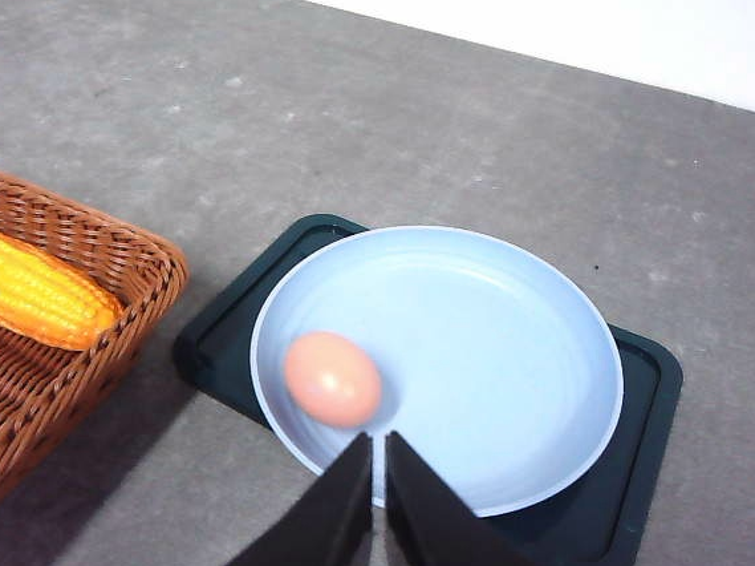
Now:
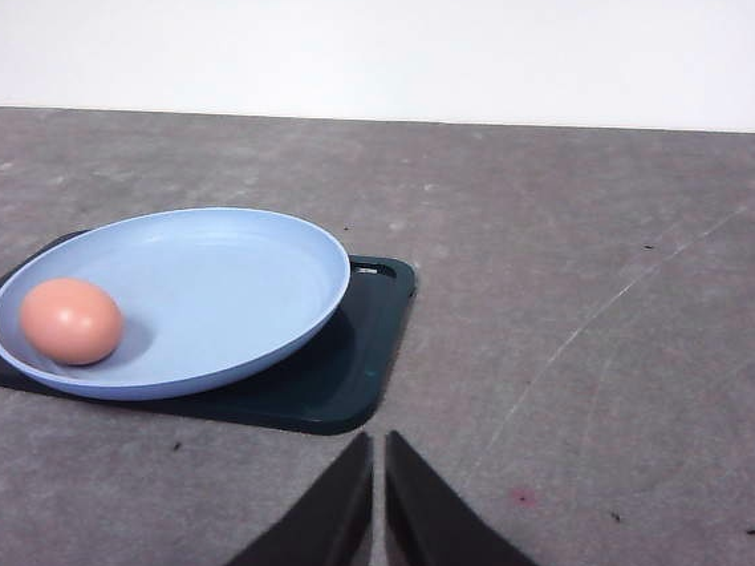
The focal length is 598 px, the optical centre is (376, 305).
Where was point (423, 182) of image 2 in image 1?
[692, 207]
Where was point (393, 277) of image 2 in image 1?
[656, 372]
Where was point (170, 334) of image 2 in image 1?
[414, 400]
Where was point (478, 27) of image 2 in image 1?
out of view
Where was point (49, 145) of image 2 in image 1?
[277, 57]
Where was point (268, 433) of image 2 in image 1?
out of view
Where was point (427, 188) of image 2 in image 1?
[697, 217]
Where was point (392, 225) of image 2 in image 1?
[651, 273]
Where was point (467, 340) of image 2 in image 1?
[736, 494]
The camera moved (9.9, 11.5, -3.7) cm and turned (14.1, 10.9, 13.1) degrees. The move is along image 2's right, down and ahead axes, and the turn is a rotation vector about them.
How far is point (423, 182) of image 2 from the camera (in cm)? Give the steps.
Same point in image 1: (692, 207)
Lens distortion: small
Corrected for the turn = (692, 207) rotated by (-14.1, -10.9, -13.1) degrees = (543, 306)
Shift in y = 306 - 182 = 124 px
Pixels from centre = 306 - 305 = 1 px
Depth = (focal length * move down - pixels from centre * move ahead) / shift = (598 * 11.5 - 1 * (-3.7)) / 124 = (6877 - (-3.7)) / 124 = 6880.7 / 124 = 55.5 cm
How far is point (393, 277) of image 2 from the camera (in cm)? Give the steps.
Same point in image 1: (656, 372)
Lens distortion: small
Corrected for the turn = (656, 372) rotated by (-14.1, -10.9, -13.1) degrees = (561, 464)
Shift in y = 464 - 277 = 187 px
Pixels from centre = 464 - 305 = 159 px
Depth = (focal length * move down - pixels from centre * move ahead) / shift = (598 * 11.5 - 159 * (-3.7)) / 187 = (6877 - (-588.3)) / 187 = 7465.3 / 187 = 39.9 cm
